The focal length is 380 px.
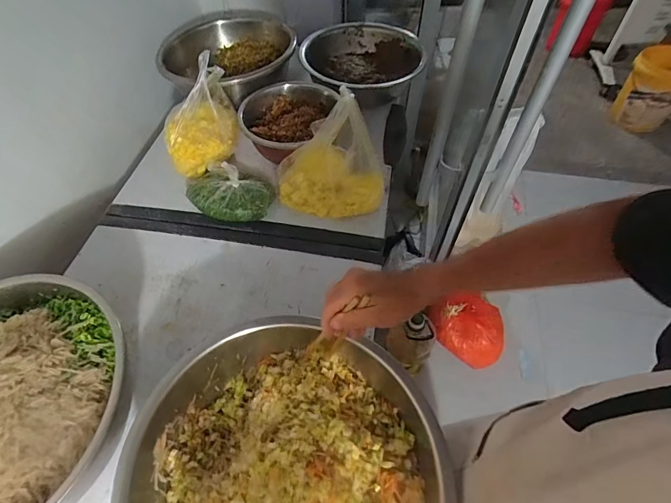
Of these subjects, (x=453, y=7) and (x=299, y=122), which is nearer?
(x=299, y=122)

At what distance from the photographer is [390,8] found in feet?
7.90

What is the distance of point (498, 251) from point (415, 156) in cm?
197.9

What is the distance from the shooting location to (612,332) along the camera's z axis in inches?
59.87

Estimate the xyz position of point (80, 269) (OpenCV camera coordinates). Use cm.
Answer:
(-51.6, 3.6, 71.9)

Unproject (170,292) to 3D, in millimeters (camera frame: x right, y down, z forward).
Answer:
(-328, 82, 716)

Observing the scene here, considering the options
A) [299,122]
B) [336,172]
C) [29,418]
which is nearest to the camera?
[29,418]

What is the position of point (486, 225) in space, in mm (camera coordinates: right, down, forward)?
(694, -121, 1828)

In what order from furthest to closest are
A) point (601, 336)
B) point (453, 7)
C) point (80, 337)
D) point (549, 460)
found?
point (453, 7) → point (601, 336) → point (80, 337) → point (549, 460)

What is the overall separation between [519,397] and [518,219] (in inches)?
42.04

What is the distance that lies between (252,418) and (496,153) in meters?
0.93

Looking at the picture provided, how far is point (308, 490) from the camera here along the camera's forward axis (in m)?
0.43

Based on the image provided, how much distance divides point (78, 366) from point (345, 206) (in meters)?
0.57

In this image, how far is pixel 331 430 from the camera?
18.97 inches

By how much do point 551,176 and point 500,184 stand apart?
1.38m

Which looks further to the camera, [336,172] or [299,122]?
[299,122]

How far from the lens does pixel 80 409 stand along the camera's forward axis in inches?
18.91

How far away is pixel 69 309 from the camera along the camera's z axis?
22.58 inches

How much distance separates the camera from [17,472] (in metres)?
0.43

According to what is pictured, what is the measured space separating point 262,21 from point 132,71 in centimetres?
95.7

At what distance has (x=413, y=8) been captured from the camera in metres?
2.42

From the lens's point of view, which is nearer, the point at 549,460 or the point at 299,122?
the point at 549,460

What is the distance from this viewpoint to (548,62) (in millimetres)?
927
